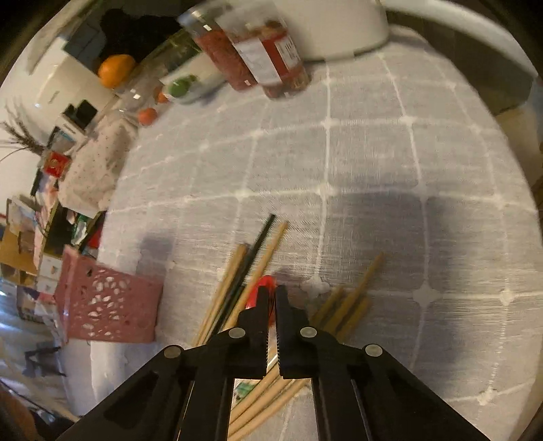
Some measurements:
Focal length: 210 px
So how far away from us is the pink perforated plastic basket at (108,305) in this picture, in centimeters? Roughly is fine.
13 cm from the camera.
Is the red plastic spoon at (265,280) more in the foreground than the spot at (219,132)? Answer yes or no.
yes
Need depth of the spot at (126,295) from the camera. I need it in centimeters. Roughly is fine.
Roughly 15 cm.
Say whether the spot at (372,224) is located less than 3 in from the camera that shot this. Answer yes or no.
no
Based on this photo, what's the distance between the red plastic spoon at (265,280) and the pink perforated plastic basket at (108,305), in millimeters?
I get 138 mm.
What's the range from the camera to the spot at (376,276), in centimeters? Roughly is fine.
Depth: 11 cm.
